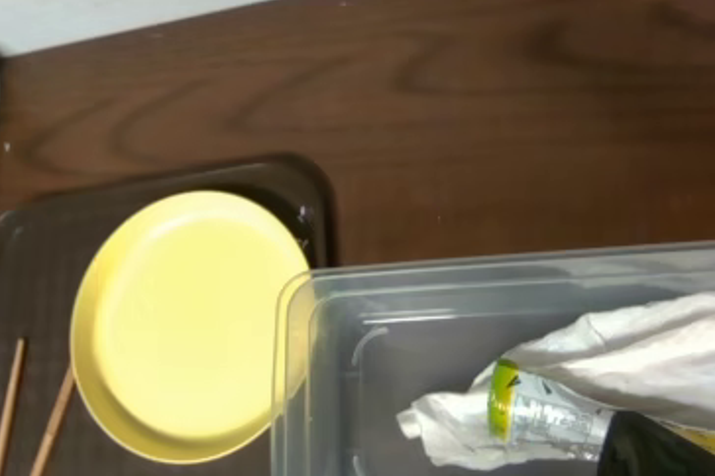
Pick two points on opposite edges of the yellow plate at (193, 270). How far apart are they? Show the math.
Real span ≈ 18.6 cm
Opposite edges: (149, 456), (213, 192)
Span in pixels = √((213 − 149)² + (456 − 192)²) = 272 px
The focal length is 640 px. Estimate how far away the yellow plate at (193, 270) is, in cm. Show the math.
Depth = focal length × real span ÷ span in pixels = 640 × 18.6 ÷ 272 = 43.8 cm
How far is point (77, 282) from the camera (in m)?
0.50
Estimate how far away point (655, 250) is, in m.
0.32
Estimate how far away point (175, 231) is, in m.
0.48
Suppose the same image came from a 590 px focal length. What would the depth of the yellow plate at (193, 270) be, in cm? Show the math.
Depth = focal length × real span ÷ span in pixels = 590 × 18.6 ÷ 272 = 40.3 cm
